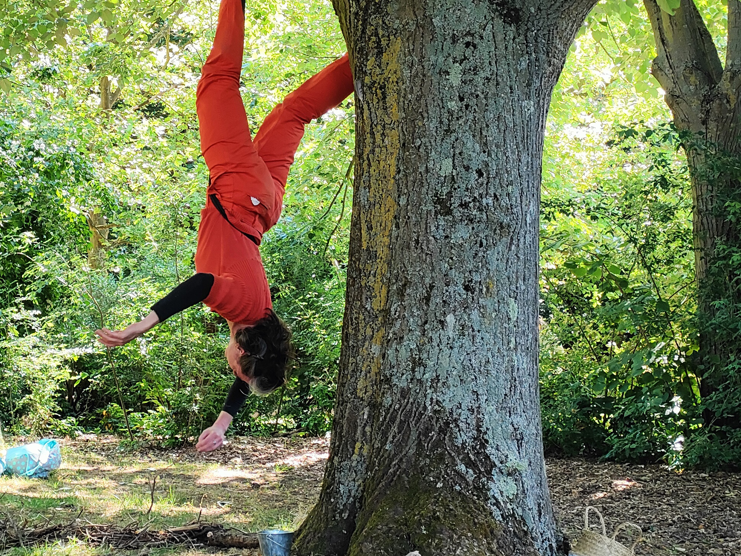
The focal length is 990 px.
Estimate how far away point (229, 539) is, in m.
4.85
